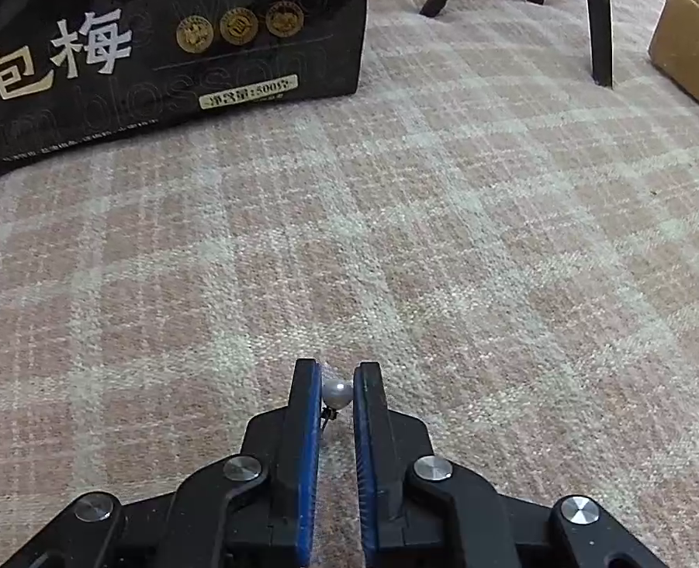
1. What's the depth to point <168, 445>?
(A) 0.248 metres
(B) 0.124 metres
B
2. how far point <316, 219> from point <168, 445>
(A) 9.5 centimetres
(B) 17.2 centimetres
A
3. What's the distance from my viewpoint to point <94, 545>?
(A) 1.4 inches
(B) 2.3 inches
B
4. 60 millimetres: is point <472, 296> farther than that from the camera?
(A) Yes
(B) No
A
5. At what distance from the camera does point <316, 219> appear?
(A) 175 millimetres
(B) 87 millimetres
A
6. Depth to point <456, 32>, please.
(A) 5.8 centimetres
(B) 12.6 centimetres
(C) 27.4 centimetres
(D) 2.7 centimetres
C
